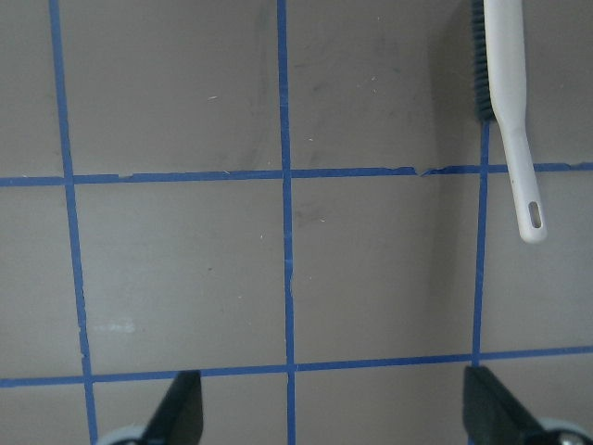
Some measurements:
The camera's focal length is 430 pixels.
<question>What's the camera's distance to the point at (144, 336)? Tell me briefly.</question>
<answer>51.5 cm or so.</answer>
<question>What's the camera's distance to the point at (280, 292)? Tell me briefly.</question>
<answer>52.0 cm or so.</answer>
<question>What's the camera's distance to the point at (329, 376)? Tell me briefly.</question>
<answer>54.2 cm or so.</answer>
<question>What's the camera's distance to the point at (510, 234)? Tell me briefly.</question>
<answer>53.1 cm or so.</answer>
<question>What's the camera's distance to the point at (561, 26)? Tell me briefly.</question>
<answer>49.6 cm or so.</answer>
